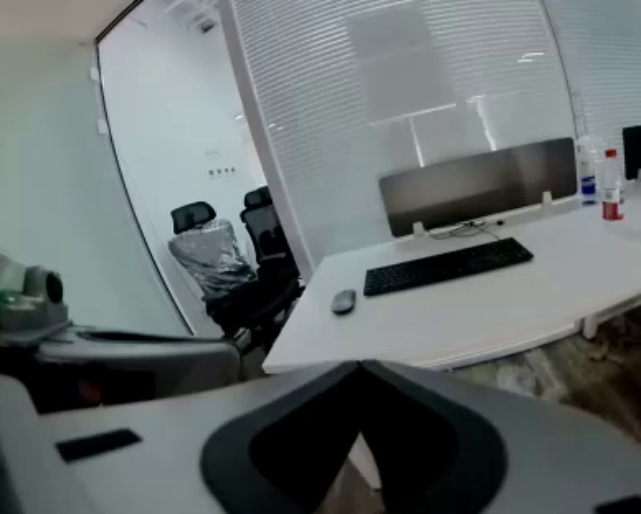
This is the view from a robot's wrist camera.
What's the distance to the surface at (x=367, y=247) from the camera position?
~1000 mm
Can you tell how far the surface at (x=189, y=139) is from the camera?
~2201 mm
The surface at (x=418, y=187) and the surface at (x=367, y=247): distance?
~315 mm
